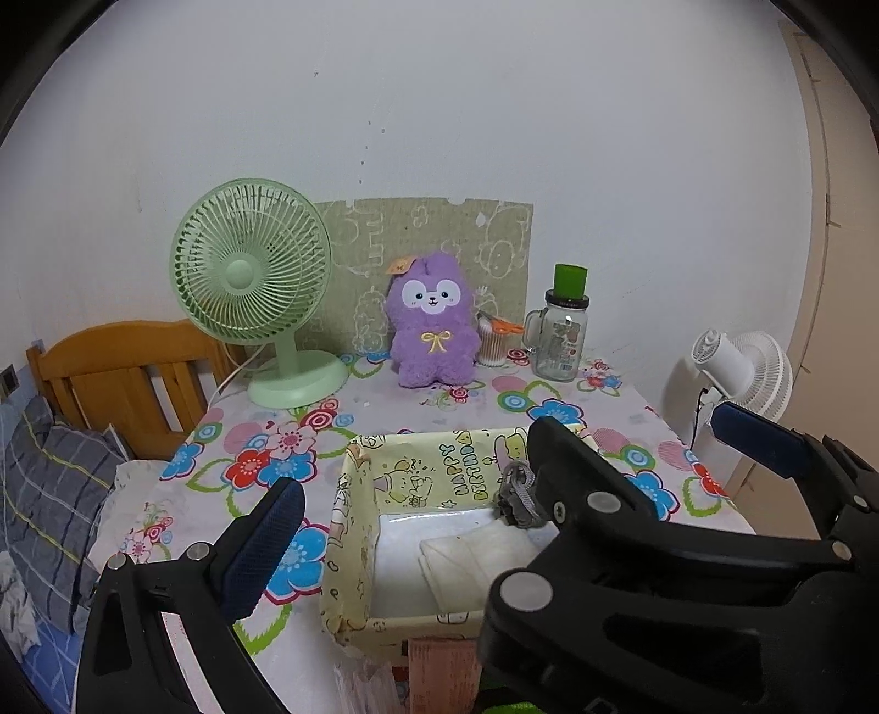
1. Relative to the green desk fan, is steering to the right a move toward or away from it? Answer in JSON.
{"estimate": "away from"}
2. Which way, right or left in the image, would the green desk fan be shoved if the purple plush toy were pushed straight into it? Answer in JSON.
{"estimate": "left"}
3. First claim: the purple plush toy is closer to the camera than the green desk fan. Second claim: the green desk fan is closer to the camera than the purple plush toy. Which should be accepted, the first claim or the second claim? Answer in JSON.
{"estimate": "the second claim"}
